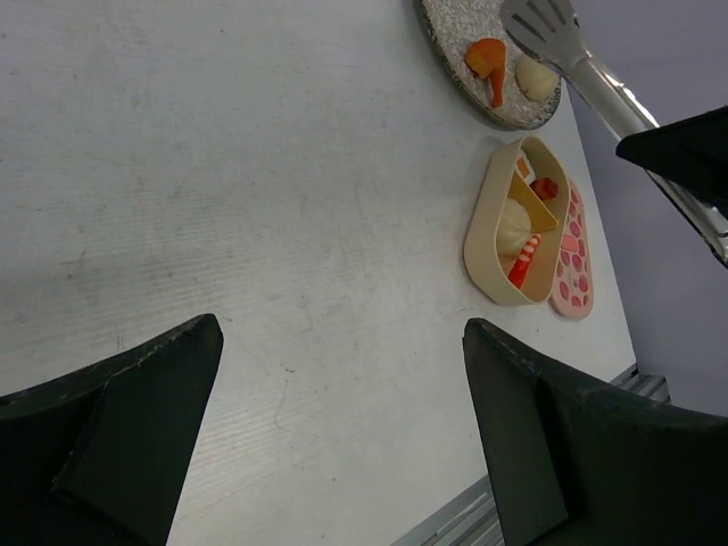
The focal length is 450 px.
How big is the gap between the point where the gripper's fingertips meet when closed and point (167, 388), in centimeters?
5.8

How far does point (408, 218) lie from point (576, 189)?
320mm

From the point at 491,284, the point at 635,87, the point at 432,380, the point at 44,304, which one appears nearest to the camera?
the point at 44,304

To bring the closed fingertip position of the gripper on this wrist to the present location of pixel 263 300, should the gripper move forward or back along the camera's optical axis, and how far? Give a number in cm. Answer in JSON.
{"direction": "forward", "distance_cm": 16.4}

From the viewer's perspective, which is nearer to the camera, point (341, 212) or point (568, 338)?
point (341, 212)

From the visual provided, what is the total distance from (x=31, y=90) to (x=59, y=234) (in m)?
0.083

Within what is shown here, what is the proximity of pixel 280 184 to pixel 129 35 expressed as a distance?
13.4 cm

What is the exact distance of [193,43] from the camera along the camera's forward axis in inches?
12.23

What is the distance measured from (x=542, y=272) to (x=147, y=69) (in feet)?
1.327

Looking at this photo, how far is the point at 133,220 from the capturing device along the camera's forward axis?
0.270m

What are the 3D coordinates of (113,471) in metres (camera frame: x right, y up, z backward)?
(-0.048, -0.038, -0.087)

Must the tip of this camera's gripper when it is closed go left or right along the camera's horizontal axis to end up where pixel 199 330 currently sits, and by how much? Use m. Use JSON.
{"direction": "left", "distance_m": 0.041}

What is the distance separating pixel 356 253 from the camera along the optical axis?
0.369 metres

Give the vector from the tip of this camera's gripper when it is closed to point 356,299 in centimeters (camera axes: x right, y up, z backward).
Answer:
(0.6, -0.1, -21.3)

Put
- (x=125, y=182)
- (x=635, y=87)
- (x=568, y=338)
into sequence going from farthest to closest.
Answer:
(x=635, y=87)
(x=568, y=338)
(x=125, y=182)

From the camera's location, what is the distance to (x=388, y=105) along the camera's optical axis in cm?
41.9

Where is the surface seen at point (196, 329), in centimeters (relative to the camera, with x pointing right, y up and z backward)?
(-4.7, -1.5, -13.1)

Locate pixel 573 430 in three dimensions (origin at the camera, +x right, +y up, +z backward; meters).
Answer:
(0.037, -0.026, -0.074)

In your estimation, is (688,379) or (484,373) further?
(688,379)

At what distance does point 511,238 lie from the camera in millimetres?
445

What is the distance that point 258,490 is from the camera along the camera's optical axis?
29.1 cm

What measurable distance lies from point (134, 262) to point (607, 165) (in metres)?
0.678

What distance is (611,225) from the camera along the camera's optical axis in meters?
0.688

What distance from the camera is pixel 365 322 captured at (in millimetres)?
364

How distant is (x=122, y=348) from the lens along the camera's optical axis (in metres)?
0.256
